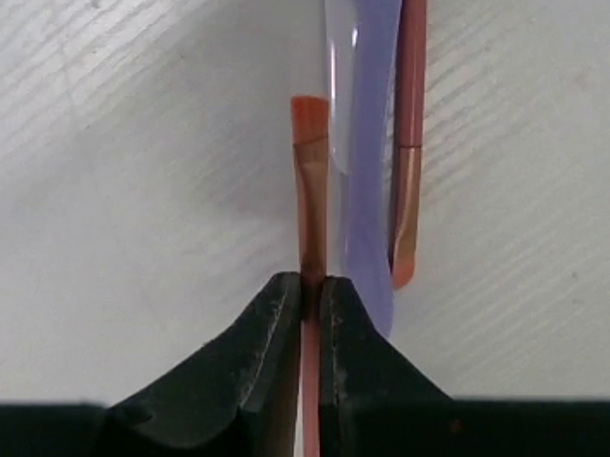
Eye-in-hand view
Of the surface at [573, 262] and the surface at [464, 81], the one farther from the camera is the surface at [573, 262].
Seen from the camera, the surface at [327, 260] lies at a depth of 17 cm.
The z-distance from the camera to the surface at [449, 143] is 15 cm.
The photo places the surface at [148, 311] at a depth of 17 cm.
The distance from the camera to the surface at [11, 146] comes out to 15 cm.
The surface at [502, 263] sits 17 cm from the camera.
